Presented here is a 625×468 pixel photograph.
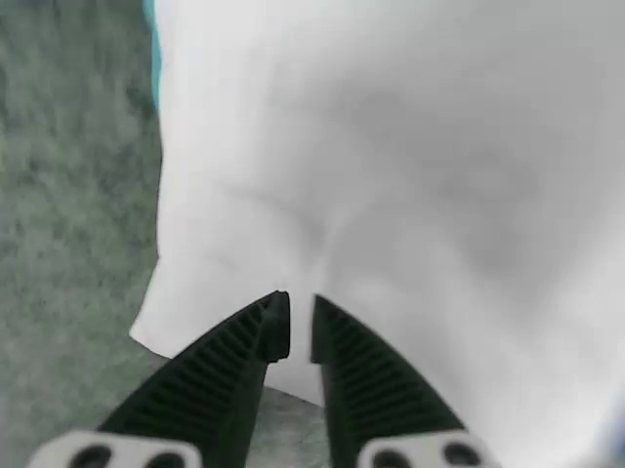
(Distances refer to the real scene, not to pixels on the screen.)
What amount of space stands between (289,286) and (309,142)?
0.214 feet

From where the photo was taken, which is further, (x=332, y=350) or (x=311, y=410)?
(x=311, y=410)

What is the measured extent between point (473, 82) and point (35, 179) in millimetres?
180

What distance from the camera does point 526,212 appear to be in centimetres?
17.9

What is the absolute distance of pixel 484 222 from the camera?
183 mm

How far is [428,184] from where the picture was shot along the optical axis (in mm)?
179

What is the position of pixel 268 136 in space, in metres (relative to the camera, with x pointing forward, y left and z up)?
(0.175, 0.022, 0.039)

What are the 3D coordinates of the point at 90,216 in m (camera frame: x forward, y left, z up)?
(0.191, 0.100, 0.008)

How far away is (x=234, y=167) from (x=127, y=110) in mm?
46

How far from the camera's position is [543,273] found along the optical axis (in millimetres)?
191

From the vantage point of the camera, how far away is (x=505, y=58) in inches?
6.21

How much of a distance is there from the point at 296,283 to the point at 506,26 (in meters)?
0.129

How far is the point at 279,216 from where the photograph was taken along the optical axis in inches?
7.40

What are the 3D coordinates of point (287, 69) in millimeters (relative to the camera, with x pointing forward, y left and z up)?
(164, 13, 61)

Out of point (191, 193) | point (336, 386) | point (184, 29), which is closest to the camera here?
point (336, 386)

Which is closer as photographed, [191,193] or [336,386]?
[336,386]

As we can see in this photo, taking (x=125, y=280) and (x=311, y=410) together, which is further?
(x=311, y=410)

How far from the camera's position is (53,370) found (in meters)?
0.231

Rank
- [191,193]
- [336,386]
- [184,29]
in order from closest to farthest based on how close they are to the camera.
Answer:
[336,386] < [184,29] < [191,193]

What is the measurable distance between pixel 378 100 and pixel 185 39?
7.4 cm

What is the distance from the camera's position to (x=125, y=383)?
23.2 centimetres

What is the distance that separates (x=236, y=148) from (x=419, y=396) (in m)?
0.122

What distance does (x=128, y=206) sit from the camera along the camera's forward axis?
0.619 ft
